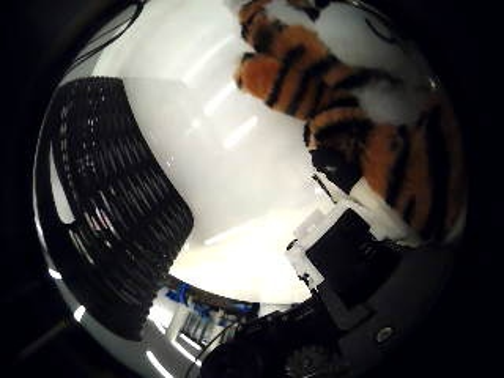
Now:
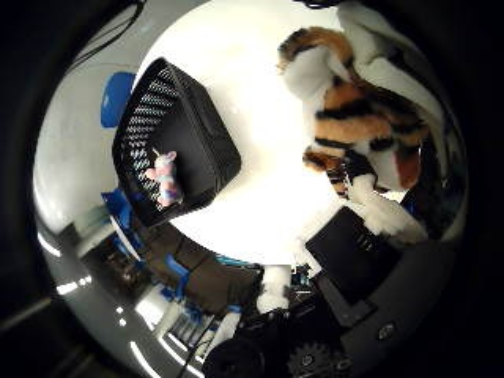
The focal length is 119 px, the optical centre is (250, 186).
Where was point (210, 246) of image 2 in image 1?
[193, 283]
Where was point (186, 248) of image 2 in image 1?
hidden
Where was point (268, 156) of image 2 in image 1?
[241, 208]
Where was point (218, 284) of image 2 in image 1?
hidden
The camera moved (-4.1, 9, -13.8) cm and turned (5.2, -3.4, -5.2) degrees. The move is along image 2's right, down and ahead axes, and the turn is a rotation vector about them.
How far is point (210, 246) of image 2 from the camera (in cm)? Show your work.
Same point in image 1: (193, 283)
Lens distortion: too large to triangulate
Estimated depth ~ 40.4 cm
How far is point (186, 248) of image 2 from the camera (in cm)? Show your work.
Same point in image 1: hidden, so can't triangulate
Estimated depth ~ 192.7 cm
